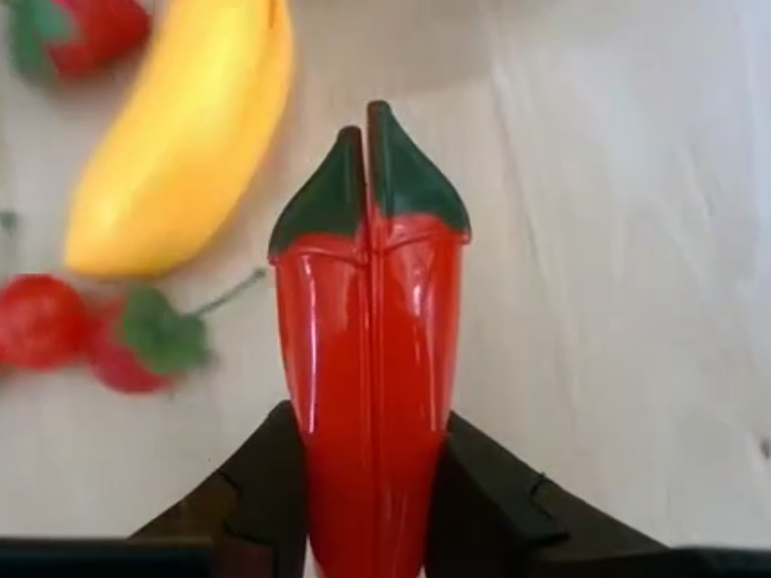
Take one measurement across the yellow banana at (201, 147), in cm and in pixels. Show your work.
True span ≈ 3.6 cm
Endpoints: (123, 107), (256, 175)
Span in pixels = sqrt((256 - 123)^2 + (175 - 107)^2) = 149 px
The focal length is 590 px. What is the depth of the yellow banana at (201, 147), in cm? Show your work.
Depth = focal length * true span / span in pixels = 590 * 3.6 / 149 = 14.3 cm
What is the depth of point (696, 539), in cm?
14.8
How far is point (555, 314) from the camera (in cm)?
15.5
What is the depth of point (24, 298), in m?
0.145
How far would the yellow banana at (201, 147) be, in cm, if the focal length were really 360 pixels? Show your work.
Depth = focal length * true span / span in pixels = 360 * 3.6 / 149 = 8.7 cm
